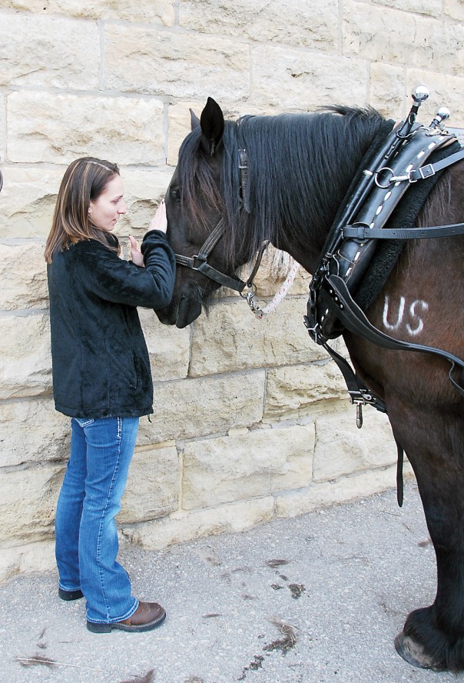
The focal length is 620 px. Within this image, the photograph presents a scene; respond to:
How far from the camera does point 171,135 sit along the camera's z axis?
2888mm

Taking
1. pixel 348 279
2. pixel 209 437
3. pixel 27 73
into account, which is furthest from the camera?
pixel 209 437

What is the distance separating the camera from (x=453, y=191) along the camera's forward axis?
6.37 ft

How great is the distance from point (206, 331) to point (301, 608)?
1313 mm

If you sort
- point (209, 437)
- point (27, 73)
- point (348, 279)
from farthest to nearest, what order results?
point (209, 437)
point (27, 73)
point (348, 279)

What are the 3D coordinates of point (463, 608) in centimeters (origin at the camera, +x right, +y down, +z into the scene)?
(81, 93, 217)

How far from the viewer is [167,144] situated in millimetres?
2887

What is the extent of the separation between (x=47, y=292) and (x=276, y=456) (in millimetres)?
1469

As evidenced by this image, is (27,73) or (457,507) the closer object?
(457,507)

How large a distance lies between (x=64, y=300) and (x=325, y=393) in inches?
67.5

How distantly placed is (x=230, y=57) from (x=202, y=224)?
3.93ft

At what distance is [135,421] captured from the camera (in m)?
2.31

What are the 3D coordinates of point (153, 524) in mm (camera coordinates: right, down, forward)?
(-386, 894, 3053)

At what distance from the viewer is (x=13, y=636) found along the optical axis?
2.38 metres

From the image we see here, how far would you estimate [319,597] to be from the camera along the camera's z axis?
105 inches

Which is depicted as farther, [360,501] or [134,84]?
[360,501]

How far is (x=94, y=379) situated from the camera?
219 centimetres

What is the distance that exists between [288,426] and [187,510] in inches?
27.5

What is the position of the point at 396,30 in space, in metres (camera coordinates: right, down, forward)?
(0.89, -1.68, 3.40)

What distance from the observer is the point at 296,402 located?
3.35 m

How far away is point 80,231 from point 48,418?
0.97m

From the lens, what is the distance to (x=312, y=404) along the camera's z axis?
3447 mm
